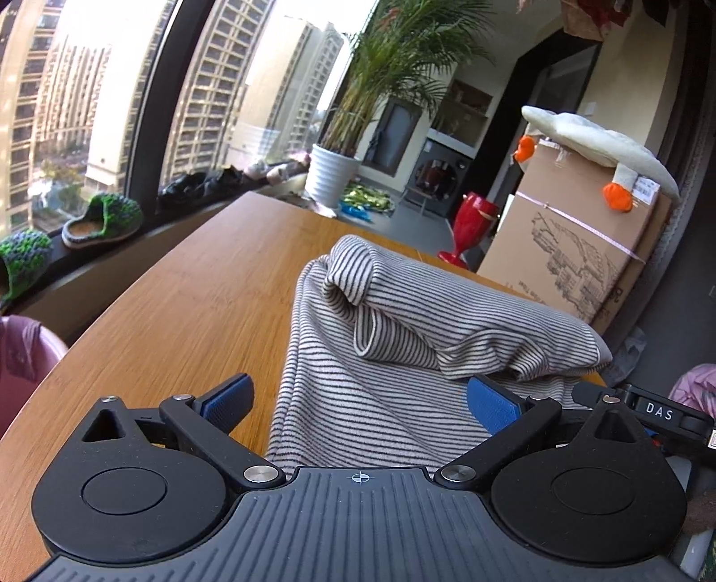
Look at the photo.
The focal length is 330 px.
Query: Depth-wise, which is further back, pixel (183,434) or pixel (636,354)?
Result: pixel (636,354)
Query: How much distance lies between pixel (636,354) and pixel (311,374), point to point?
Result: around 1.78 meters
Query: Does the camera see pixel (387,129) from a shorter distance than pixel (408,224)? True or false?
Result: false
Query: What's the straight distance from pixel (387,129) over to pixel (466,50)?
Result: around 2.15 meters
